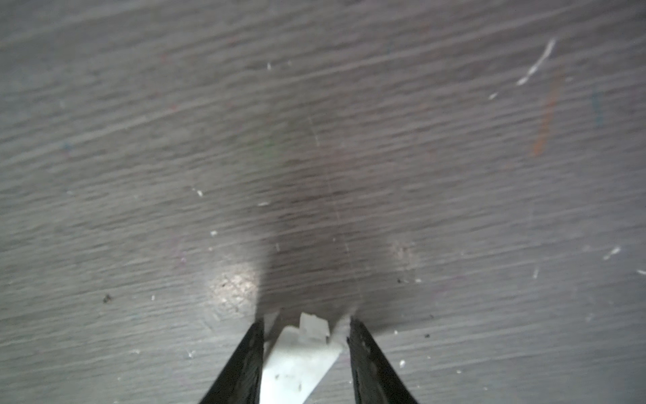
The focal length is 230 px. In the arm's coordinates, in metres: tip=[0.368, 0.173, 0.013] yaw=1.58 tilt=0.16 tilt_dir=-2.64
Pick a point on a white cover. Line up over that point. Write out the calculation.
White cover: at (296, 364)
Going straight down, the gripper lands at: (306, 333)
Offset right in the picture ≈ -0.004 m
Offset up in the picture ≈ -0.014 m
Picture right, in the arm's axes = (cos(yaw), sin(yaw)) = (cos(1.58), sin(1.58)) = (-0.009, 1.000)
Picture up, in the arm's axes = (-sin(yaw), cos(yaw)) = (-1.000, -0.009)
Move = offset right × picture right + offset up × picture up = -0.004 × (-0.009, 1.000) + (-0.014) × (-1.000, -0.009) = (0.014, -0.004) m
Goal = tip + move = (0.368, 0.173) + (0.014, -0.004) = (0.382, 0.169) m
Distance to move = √(0.014² + (-0.004)²) = 0.015 m
Already lined up (within 0.02 m)? 0.015 < 0.02, so yes
